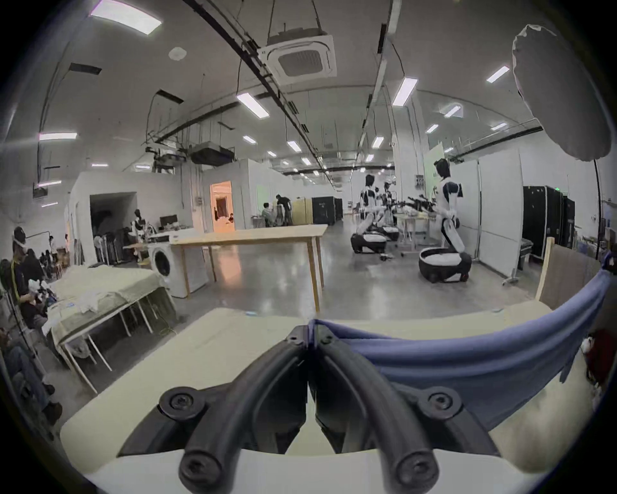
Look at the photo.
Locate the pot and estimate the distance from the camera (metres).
I'd need a view that shows the pot, and this one doesn't.
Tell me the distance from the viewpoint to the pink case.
I don't see the pink case anywhere in the frame.
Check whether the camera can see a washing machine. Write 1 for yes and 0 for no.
1
